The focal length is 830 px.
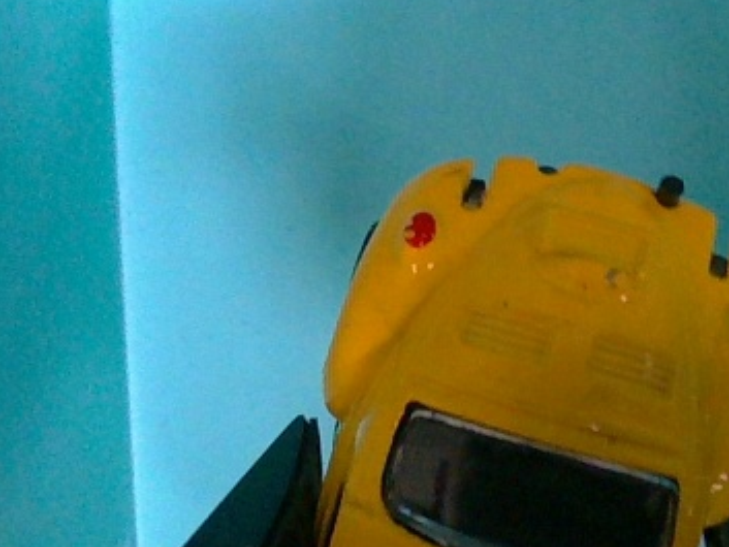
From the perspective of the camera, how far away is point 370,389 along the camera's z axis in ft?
0.26

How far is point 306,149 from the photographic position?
17.6cm

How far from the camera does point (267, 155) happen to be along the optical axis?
7.05 inches

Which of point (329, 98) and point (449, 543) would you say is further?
point (329, 98)

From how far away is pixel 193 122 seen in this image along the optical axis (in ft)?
0.60

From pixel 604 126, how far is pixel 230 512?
112mm

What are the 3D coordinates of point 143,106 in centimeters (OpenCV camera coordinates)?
(-4.9, -3.7, 18.6)

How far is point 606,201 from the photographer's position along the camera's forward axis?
7.6cm

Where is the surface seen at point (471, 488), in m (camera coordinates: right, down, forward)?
(0.009, 0.019, 0.072)

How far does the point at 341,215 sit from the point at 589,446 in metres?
0.11

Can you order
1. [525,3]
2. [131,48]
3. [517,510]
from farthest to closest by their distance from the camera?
[131,48]
[525,3]
[517,510]

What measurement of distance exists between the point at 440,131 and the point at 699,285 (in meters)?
0.10

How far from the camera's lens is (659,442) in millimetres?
70

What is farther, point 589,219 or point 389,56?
point 389,56

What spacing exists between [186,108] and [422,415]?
13.0 cm

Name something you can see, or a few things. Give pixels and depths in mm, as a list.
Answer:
- toy (554,426): 72 mm

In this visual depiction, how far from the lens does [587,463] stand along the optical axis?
0.07 m

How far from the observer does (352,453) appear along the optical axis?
3.09 inches
